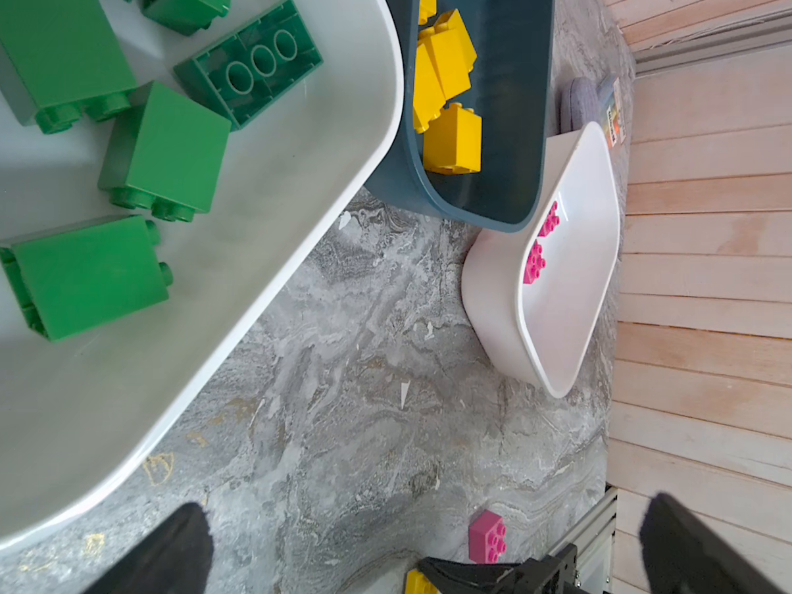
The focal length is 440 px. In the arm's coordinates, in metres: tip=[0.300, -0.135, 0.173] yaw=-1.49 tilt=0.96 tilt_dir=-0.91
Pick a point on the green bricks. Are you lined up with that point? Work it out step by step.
Green bricks: at (162, 143)
Spot straight below the gripper: (140, 393)
Gap right in the picture ≈ -0.005 m (measured parallel to the ground, though from here the point appears right of the landing spot)
Gap up in the picture ≈ 0.096 m
Picture right, in the arm's axes = (cos(yaw), sin(yaw)) = (cos(-1.49), sin(-1.49)) = (0.081, -0.997)
Picture up, in the arm's axes = (-sin(yaw), cos(yaw)) = (0.997, 0.081)
Move = gap right × picture right + gap up × picture up = -0.005 × (0.081, -0.997) + 0.096 × (0.997, 0.081) = (0.095, 0.013) m
New position = tip + move = (0.300, -0.135) + (0.095, 0.013) = (0.395, -0.122) m
Length of the move = √(0.095² + 0.013²) = 0.096 m
Lined up (within 0.02 m)? 0.096 ≥ 0.02, so no
